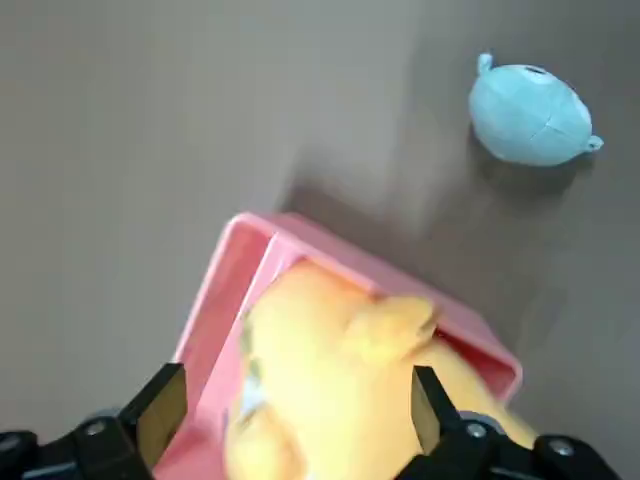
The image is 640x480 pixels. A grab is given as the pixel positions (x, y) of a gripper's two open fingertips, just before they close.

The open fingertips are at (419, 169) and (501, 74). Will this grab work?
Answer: No

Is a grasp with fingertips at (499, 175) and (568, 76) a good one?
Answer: Yes

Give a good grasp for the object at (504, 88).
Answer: [[482, 166], [575, 79]]

